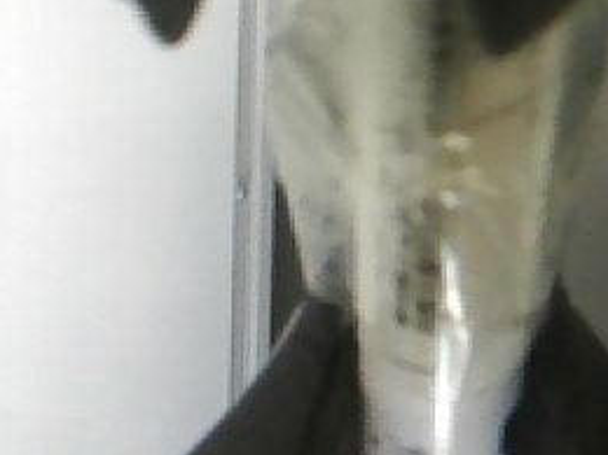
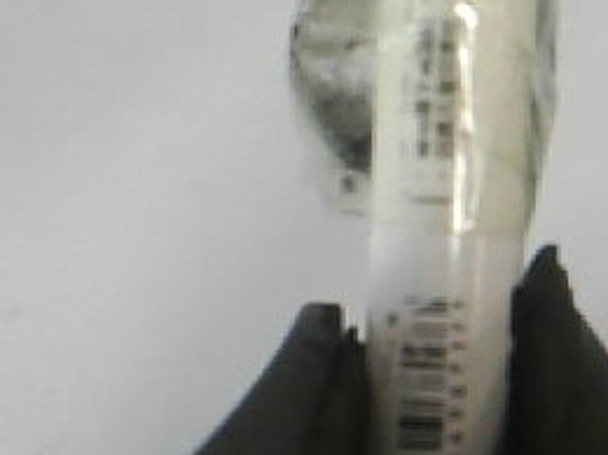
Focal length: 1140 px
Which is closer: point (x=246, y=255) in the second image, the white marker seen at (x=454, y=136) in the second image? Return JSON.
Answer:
{"estimate": "white marker seen at (x=454, y=136) in the second image"}
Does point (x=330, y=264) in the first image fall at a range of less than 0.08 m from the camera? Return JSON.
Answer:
{"estimate": false}
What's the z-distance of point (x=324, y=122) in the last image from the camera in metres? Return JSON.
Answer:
{"estimate_m": 0.124}
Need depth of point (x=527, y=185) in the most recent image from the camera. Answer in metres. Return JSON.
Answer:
{"estimate_m": 0.111}
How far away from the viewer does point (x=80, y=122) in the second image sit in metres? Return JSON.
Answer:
{"estimate_m": 0.293}
